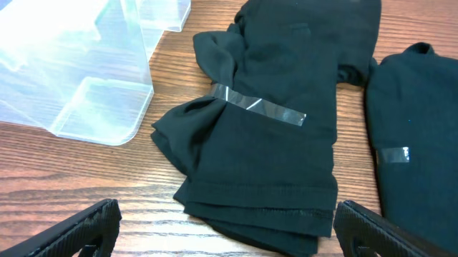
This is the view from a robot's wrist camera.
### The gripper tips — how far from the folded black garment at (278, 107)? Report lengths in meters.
0.143 meters

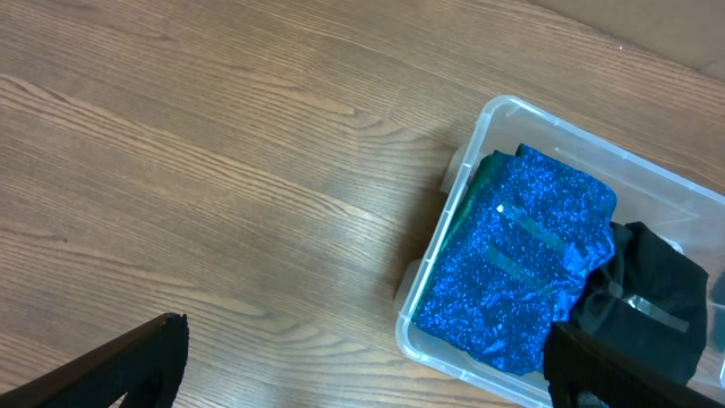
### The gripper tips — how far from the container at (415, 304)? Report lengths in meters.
0.260 meters

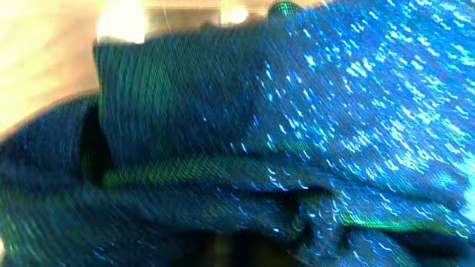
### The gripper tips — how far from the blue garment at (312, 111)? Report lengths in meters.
0.050 meters

